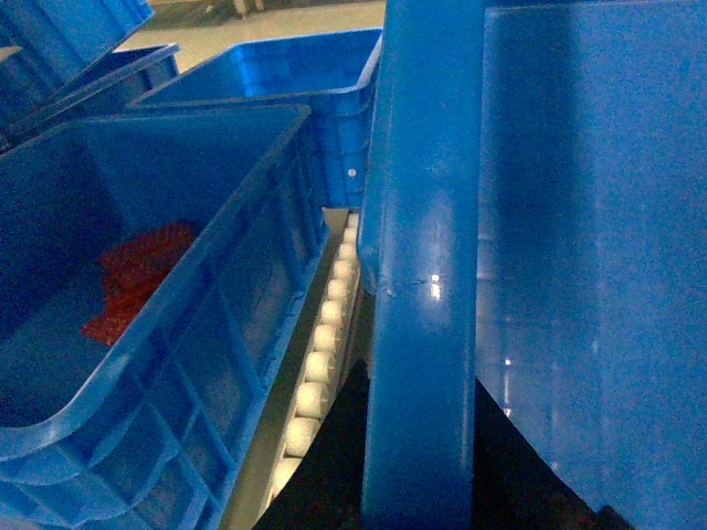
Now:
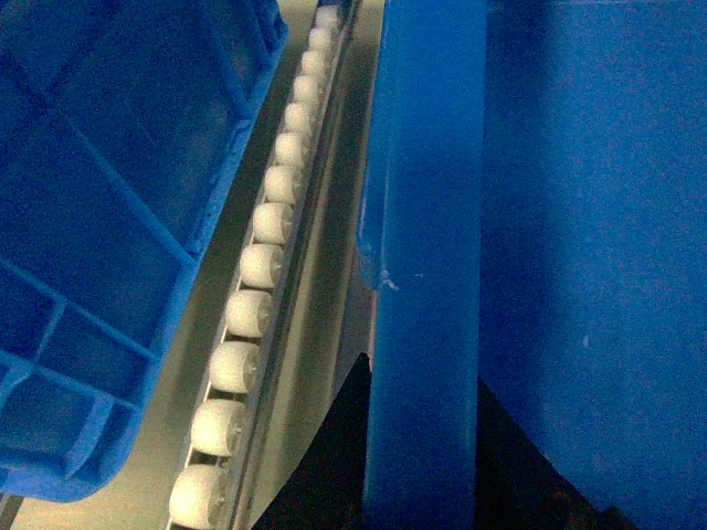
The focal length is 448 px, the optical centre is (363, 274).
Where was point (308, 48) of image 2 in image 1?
[343, 241]
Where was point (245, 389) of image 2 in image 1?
hidden
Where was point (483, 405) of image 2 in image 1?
on the gripper
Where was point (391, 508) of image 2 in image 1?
on the gripper
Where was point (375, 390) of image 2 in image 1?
on the gripper
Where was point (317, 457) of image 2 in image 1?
on the gripper
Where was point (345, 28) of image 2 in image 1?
hidden
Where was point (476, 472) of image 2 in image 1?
on the gripper
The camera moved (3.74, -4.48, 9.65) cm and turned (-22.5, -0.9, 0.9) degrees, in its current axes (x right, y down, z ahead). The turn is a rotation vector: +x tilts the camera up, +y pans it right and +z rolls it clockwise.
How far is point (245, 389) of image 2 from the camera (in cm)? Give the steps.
Same point in image 1: hidden, so can't triangulate
Estimated depth ≈ 26.6 cm
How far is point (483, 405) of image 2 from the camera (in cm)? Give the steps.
Same point in image 1: it moves with the camera, so can't triangulate
Estimated depth ≈ 8.2 cm
